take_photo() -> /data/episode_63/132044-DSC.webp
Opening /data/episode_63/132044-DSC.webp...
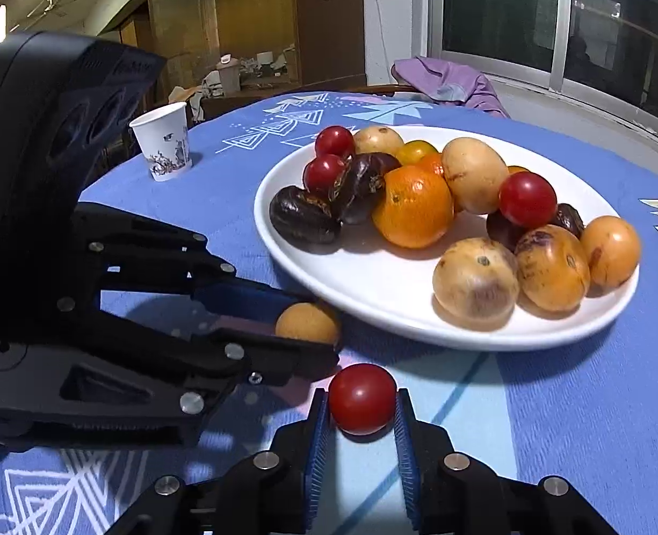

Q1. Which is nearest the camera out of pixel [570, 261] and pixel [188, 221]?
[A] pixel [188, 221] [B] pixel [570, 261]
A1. [B]

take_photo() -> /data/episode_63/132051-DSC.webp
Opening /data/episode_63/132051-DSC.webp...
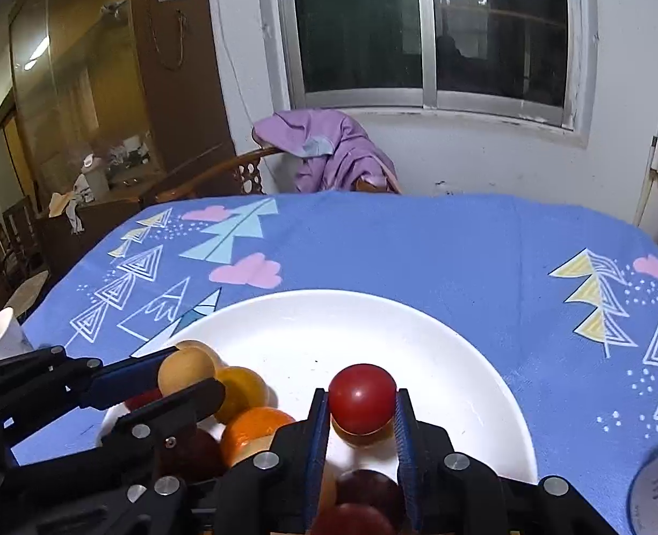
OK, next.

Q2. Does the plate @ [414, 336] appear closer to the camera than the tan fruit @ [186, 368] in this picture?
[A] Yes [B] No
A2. [B]

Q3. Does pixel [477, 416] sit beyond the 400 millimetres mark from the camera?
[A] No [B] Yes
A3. [A]

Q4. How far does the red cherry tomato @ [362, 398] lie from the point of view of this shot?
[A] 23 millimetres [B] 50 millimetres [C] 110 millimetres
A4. [C]

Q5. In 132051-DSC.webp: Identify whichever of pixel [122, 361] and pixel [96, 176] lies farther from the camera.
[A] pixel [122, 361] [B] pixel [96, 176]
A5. [B]

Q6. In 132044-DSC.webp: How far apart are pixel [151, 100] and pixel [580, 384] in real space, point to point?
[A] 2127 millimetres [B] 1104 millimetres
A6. [A]

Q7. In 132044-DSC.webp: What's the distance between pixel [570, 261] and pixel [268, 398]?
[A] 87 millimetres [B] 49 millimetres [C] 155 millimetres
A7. [C]

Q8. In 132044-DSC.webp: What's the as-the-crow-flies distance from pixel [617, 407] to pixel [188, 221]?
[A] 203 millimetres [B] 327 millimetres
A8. [B]

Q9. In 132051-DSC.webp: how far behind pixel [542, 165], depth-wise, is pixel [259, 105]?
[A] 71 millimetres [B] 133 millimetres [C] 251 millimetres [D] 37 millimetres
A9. [C]

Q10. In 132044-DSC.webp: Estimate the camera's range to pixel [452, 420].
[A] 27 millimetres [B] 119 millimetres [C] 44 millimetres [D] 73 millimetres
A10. [B]

